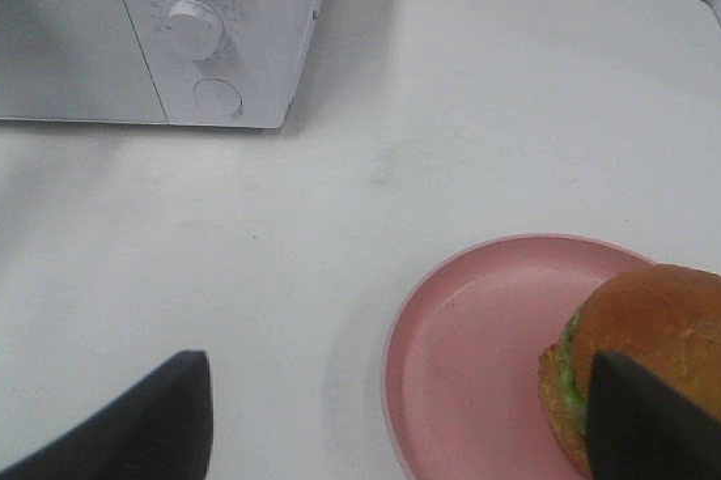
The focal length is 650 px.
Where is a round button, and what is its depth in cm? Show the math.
Location: (216, 97)
Edge pixels: (195, 97), (240, 97)
Span in pixels = 240 - 195 = 45 px
Actual span ≈ 3.5 cm
Depth = focal length · actual span / span in pixels = 650 · 3.5 / 45 = 50.6 cm
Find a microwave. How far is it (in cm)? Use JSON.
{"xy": [109, 29], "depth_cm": 46.6}
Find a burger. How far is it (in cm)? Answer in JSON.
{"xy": [685, 322], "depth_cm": 28.2}
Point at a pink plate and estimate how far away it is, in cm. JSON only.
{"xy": [482, 457], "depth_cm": 35.2}
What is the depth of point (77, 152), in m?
0.532
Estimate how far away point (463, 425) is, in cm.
36.4
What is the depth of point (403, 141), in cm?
53.6
